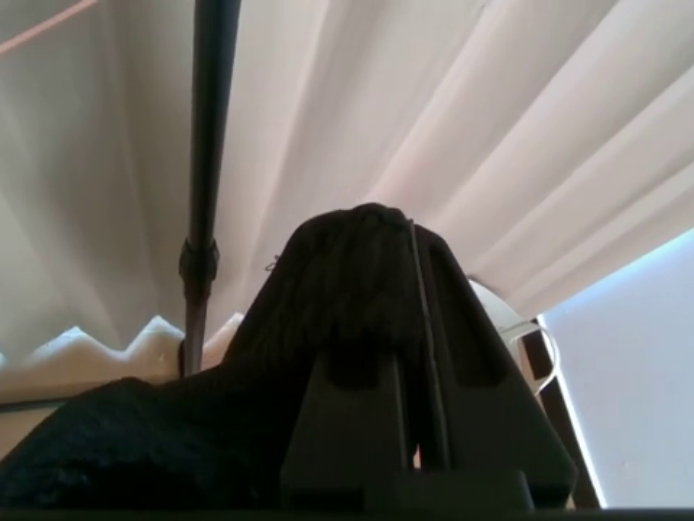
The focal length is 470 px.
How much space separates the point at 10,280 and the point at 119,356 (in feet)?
1.215

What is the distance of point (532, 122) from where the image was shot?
23.84 inches

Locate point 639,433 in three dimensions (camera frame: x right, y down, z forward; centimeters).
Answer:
(71.4, 42.1, 110.0)

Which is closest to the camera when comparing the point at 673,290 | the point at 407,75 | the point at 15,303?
the point at 407,75

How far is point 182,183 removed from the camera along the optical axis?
616mm

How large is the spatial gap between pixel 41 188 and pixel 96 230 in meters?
0.124

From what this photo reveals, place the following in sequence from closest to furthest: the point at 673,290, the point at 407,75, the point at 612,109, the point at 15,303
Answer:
the point at 407,75, the point at 612,109, the point at 15,303, the point at 673,290

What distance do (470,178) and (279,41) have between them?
0.364m

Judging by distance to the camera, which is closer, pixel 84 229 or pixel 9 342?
pixel 84 229

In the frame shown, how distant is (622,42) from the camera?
19.74 inches

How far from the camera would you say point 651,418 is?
107.3 centimetres

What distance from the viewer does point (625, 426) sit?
3.737 ft

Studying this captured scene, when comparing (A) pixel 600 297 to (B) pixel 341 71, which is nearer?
(B) pixel 341 71

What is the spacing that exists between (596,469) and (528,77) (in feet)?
3.723

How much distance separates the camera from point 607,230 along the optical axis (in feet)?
3.156

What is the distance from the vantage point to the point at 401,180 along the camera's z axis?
0.698 meters

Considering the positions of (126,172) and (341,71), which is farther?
(126,172)

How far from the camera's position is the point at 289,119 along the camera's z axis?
606 mm

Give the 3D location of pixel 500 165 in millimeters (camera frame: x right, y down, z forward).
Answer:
(232, -143, 690)

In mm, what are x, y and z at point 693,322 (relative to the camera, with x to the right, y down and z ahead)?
(759, 134, 984)

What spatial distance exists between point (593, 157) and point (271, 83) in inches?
19.75

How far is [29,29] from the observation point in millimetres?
413

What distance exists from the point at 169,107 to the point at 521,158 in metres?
0.483
